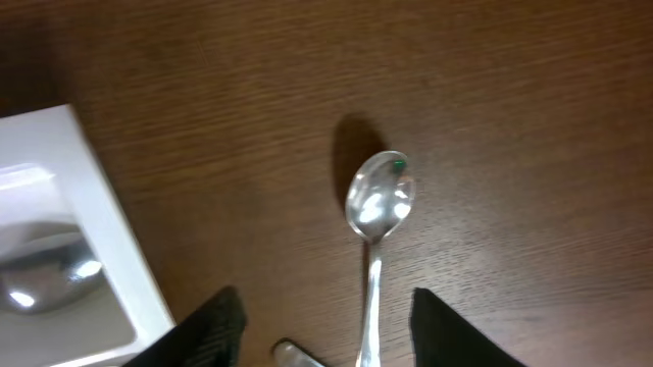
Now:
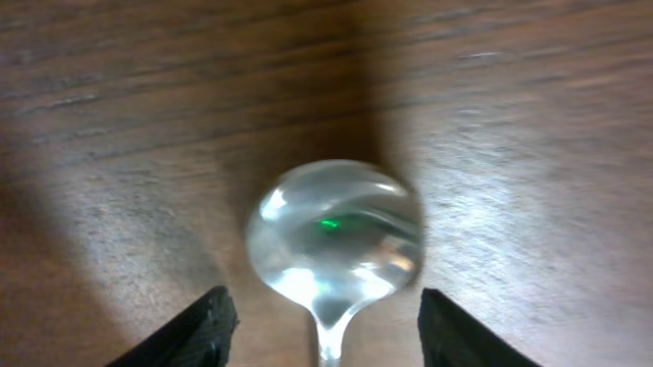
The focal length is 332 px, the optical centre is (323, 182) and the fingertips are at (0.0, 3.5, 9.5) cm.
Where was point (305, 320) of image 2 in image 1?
[363, 248]
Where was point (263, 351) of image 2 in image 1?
[340, 273]
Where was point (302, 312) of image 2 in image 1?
[362, 242]
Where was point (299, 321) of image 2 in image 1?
[359, 249]
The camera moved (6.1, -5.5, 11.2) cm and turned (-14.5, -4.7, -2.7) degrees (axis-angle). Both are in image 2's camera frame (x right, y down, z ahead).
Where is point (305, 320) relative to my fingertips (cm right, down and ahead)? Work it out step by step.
Match in image 1: (363, 248)
Lens distortion: small
Corrected for the turn = (363, 248) rotated by (14.5, 4.7, 2.7) degrees = (389, 166)
Shift in y = 166 − 320 = -154 px
Pixels from centre = 166 − 182 = -16 px
Depth = (focal length × move down − pixels from centre × move ahead) / shift = (332 × (-5.5) − (-16) × 11.2) / (-154) = (-1826 − (-179.2)) / (-154) = -1646.8 / (-154) = 10.7 cm
Right of the camera = (x − centre x) × depth / focal length = (305 − 323) × 10.7 / 332 = -0.6 cm
Down from the camera = (y − centre y) × depth / focal length = (320 − 182) × 10.7 / 332 = 4.4 cm
From the fingertips = (right, down, depth) − fingertips = (-0.6, 4.4, 10.7) − (0.0, 3.5, 9.5) = (-0.6, 0.9, 1.2) cm
If I closed now, would that point be between the fingertips? maybe
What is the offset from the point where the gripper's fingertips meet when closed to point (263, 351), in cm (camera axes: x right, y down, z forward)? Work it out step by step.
Match in image 1: (340, 273)
Lens distortion: small
Corrected for the turn = (340, 273) rotated by (14.5, 4.7, 2.7) degrees = (364, 188)
Shift in y = 188 − 351 = -163 px
Pixels from centre = 188 − 182 = 6 px
Depth = (focal length × move down − pixels from centre × move ahead) / shift = (332 × (-5.5) − 6 × 11.2) / (-163) = (-1826 − 67.2) / (-163) = -1893.2 / (-163) = 11.6 cm
Right of the camera = (x − centre x) × depth / focal length = (263 − 323) × 11.6 / 332 = -2.1 cm
Down from the camera = (y − centre y) × depth / focal length = (351 − 182) × 11.6 / 332 = 5.9 cm
From the fingertips = (right, down, depth) − fingertips = (-2.1, 5.9, 11.6) − (0.0, 3.5, 9.5) = (-2.1, 2.4, 2.1) cm
If I closed now, would that point be between the fingertips? no
